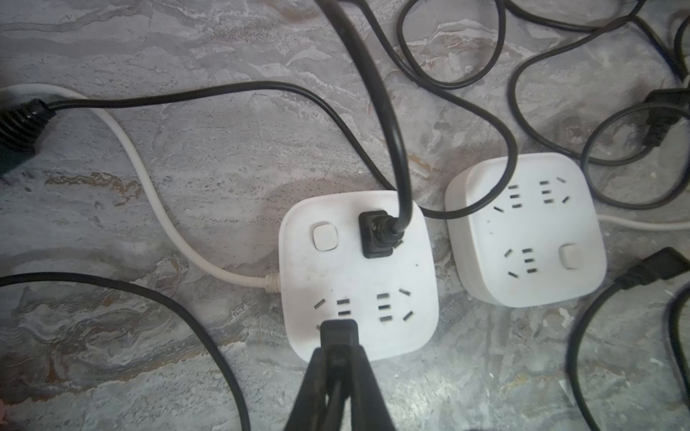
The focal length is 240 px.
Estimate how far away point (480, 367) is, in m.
0.176
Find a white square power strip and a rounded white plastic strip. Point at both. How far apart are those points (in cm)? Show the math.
White square power strip: pixel (528, 246), depth ≈ 16.1 cm
Rounded white plastic strip: pixel (269, 282), depth ≈ 15.4 cm
Difference in the image plane ≈ 17.2 cm
Depth difference = 16.1 - 15.4 = 0.7 cm
Distance = √(difference in the image plane² + depth difference²) = √(17.2² + 0.7²) = 17.2 cm
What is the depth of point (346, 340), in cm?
9.5
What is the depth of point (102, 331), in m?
0.156
